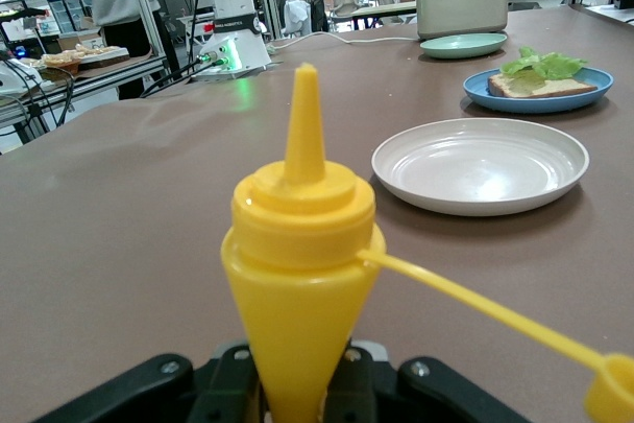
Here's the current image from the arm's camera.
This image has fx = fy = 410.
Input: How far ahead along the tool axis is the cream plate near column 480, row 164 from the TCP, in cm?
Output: 25.6
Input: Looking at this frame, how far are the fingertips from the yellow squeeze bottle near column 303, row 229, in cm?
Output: 9.2
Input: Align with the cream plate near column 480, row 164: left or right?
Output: right
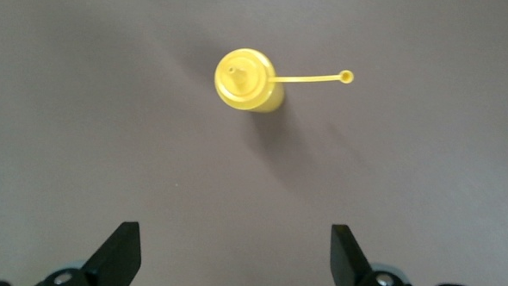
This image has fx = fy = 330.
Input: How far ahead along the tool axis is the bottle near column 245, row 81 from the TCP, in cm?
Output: 8.8
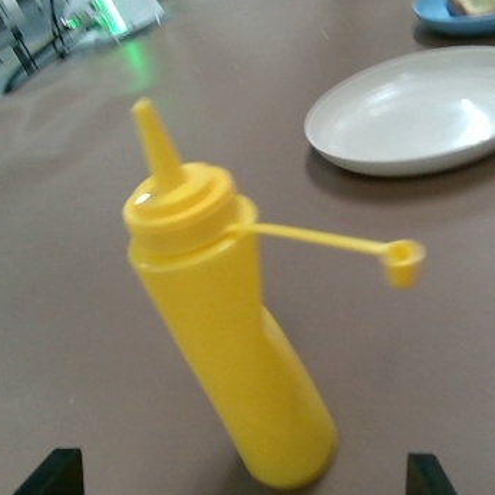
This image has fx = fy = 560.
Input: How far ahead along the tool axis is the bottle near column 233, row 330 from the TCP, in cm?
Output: 3.7
